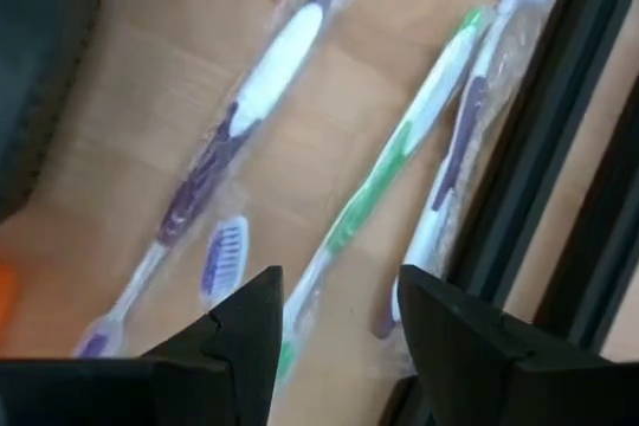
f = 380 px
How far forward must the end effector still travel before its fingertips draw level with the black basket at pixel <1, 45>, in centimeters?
4.8
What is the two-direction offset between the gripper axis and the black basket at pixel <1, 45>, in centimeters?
11.5 to the left; 6.5 up
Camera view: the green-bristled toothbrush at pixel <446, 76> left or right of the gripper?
right
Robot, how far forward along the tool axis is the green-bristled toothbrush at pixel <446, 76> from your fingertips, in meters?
0.074
